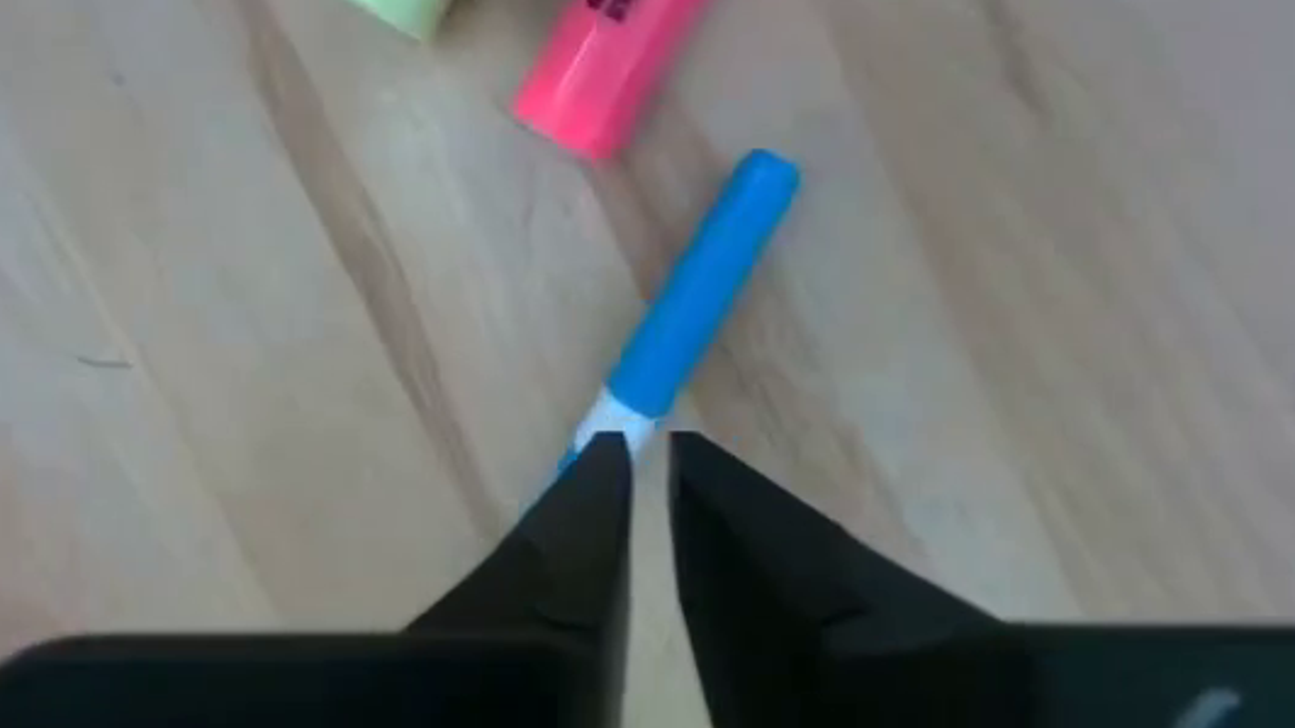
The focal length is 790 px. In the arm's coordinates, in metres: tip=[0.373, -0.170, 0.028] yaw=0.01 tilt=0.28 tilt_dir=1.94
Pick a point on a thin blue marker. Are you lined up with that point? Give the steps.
Thin blue marker: at (685, 317)
Where the gripper would land: (638, 423)
Offset right in the image ≈ 0.007 m
Offset up in the image ≈ 0.018 m
Image right, in the arm's axes = (cos(yaw), sin(yaw)) = (cos(0.01), sin(0.01)) = (1.000, 0.010)
Image up, in the arm's axes = (-sin(yaw), cos(yaw)) = (-0.010, 1.000)
Move = offset right × image right + offset up × image up = 0.007 × (1.000, 0.010) + 0.018 × (-0.010, 1.000) = (0.007, 0.018) m
New position = tip + move = (0.373, -0.170) + (0.007, 0.018) = (0.380, -0.152) m
Length of the move = √(0.007² + 0.018²) = 0.019 m
Lined up (within 0.02 m)? 0.019 < 0.02, so yes
